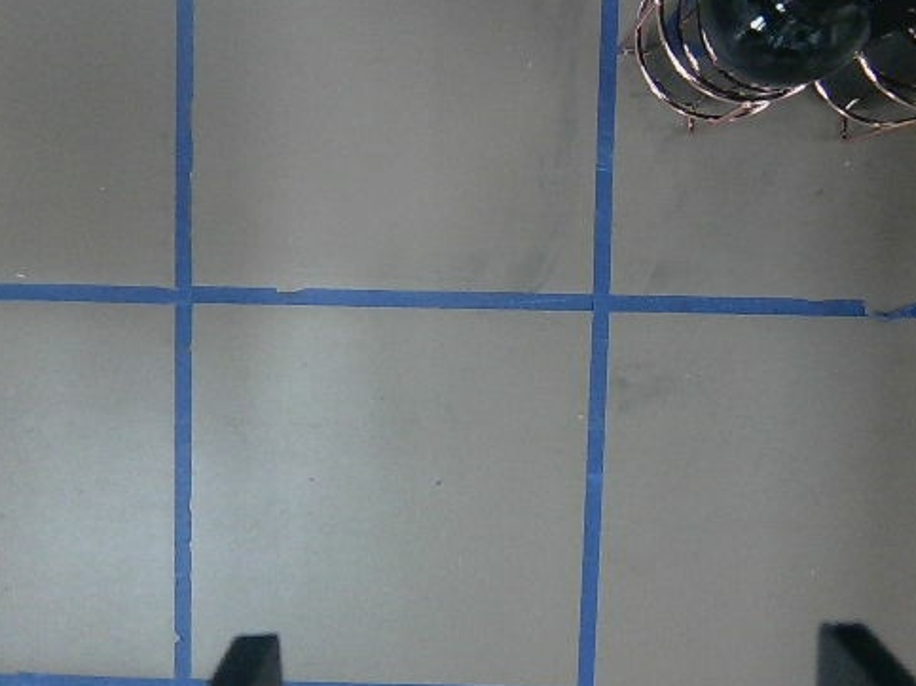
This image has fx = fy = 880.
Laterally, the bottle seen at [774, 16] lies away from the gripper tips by 3.9 inches right.
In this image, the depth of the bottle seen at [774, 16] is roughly 12.9 inches.
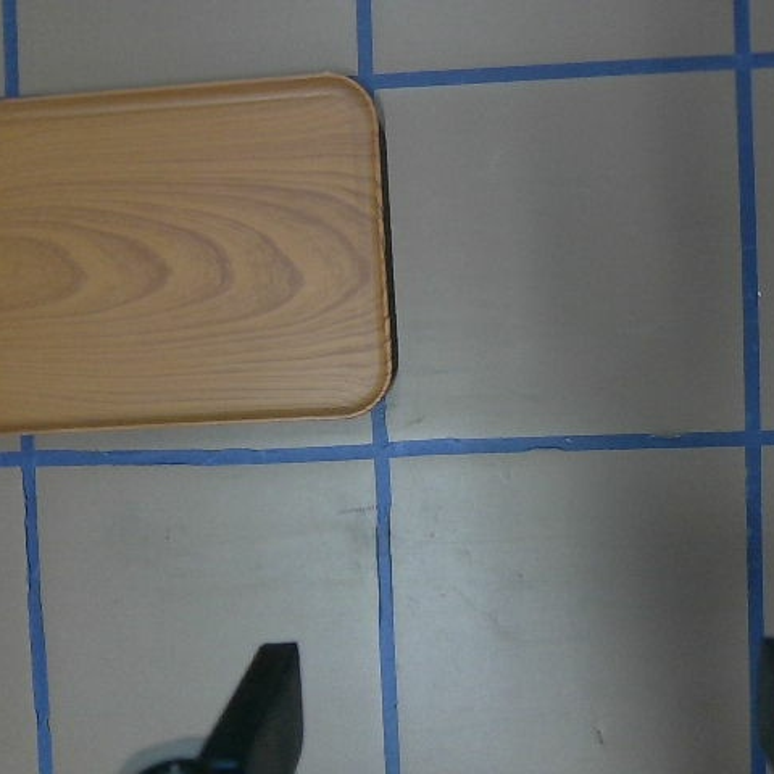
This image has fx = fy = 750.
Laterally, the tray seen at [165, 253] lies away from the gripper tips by 8.3 inches left.
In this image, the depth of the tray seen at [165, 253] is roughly 19.4 inches.
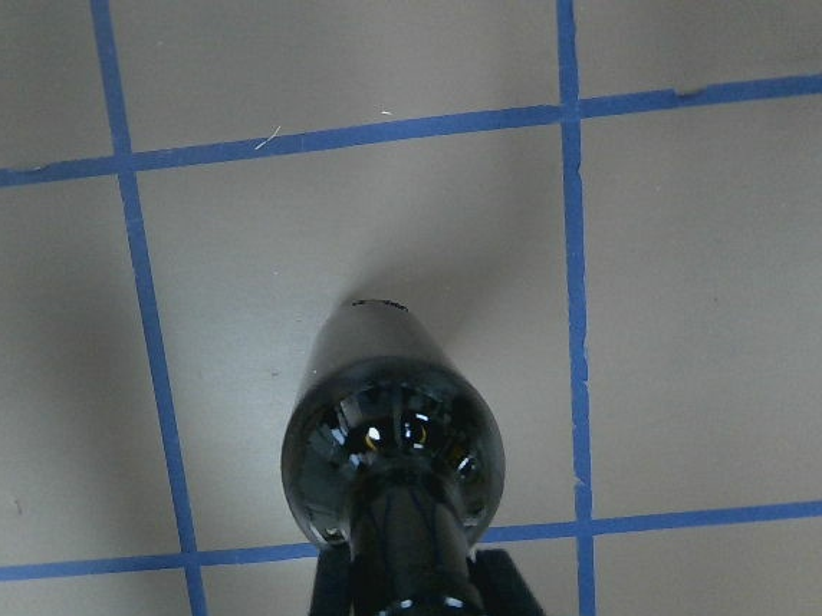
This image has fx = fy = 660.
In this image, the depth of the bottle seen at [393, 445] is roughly 7.6 inches.
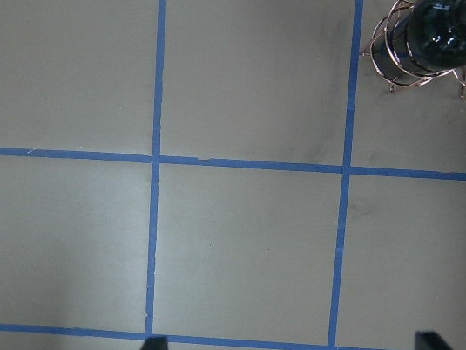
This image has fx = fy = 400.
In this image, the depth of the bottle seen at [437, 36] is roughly 13.0 inches.
